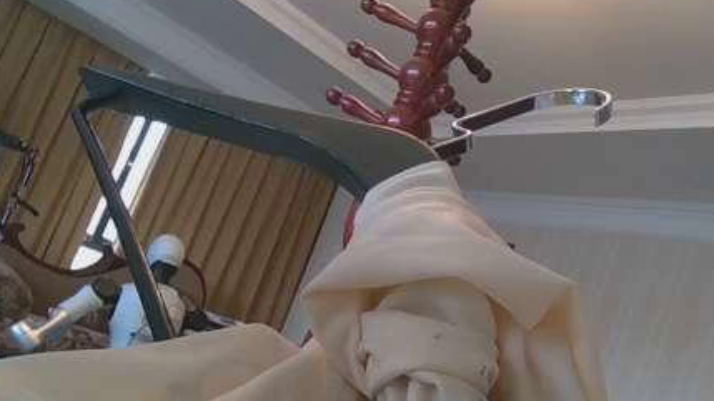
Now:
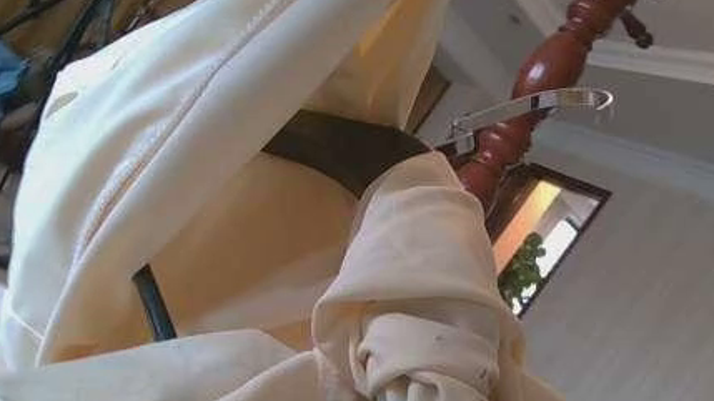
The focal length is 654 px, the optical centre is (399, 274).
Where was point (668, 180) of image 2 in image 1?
[559, 221]
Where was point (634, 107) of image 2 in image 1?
[509, 164]
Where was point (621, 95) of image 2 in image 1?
[494, 157]
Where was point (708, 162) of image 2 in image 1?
[589, 197]
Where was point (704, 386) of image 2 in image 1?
out of view
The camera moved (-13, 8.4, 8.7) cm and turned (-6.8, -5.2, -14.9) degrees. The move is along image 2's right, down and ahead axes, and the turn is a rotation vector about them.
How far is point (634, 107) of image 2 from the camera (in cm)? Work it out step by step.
In image 1: (509, 164)
Lens distortion: small
Corrected for the turn = (509, 164) rotated by (6.8, 5.2, 14.9) degrees = (610, 122)
Shift in x = 610 − 634 = -24 px
Pixels from centre = 610 − 399 = 211 px
Depth = (focal length × move right − pixels from centre × move ahead) ÷ shift = (654 × (-13) − 211 × 8.7) ÷ (-24) = (-8502 − 1835.7) ÷ (-24) = -10337.7 ÷ (-24) = 430.7 cm
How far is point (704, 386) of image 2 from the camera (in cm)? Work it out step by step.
In image 1: out of view, so can't triangulate
Estimated depth ≈ 368.5 cm
